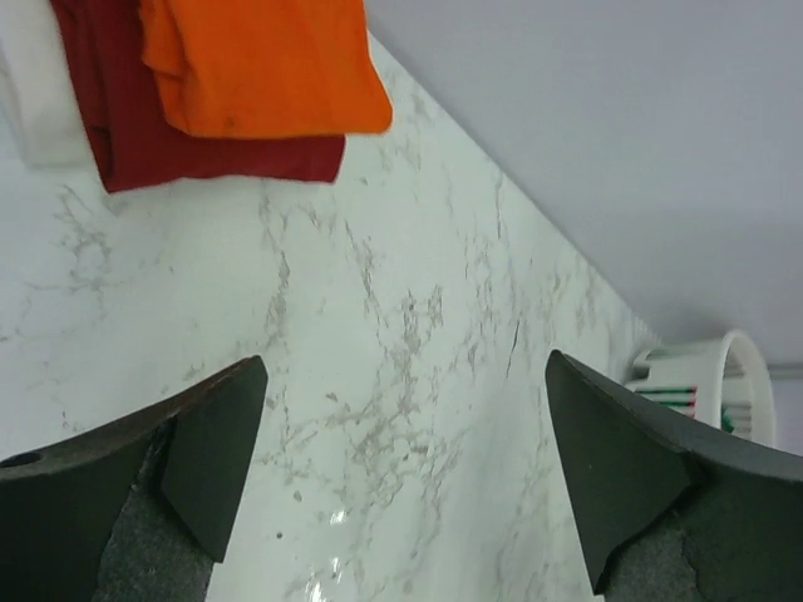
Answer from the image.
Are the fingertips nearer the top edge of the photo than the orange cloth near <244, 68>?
No
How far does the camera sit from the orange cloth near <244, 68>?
Around 12 in
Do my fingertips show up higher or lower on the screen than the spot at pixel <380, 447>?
Higher
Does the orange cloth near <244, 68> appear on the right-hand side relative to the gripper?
No
